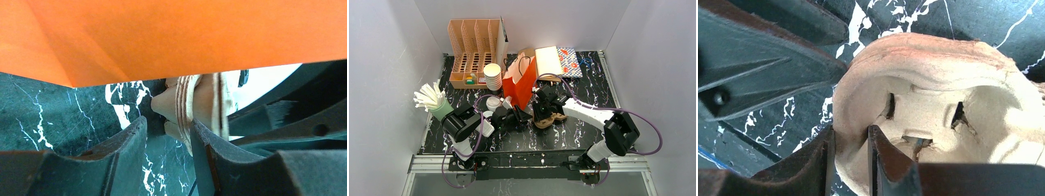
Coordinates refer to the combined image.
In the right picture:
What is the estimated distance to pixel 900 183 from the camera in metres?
0.044

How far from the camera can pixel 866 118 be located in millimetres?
154

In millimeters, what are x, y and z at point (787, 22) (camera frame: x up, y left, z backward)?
(50, 56, -158)

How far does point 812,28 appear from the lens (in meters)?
0.162

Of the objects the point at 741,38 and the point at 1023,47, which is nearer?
the point at 741,38

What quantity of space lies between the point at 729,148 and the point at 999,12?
0.324 metres

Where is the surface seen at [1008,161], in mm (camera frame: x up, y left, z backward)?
(-34, -74, -130)

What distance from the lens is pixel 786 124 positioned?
0.251 metres

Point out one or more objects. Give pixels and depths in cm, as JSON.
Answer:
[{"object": "tan moulded-pulp cup carrier", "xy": [937, 77], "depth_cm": 12.2}]

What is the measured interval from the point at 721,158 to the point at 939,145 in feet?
0.947

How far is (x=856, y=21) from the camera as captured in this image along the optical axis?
0.186 meters

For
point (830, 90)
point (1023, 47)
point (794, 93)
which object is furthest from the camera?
point (830, 90)

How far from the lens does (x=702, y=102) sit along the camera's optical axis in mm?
120

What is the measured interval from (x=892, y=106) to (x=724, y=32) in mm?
113

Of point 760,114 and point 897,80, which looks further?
point 760,114

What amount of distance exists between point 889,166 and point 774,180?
3.6cm

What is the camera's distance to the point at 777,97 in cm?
13.9

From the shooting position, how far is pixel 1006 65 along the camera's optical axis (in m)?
0.119
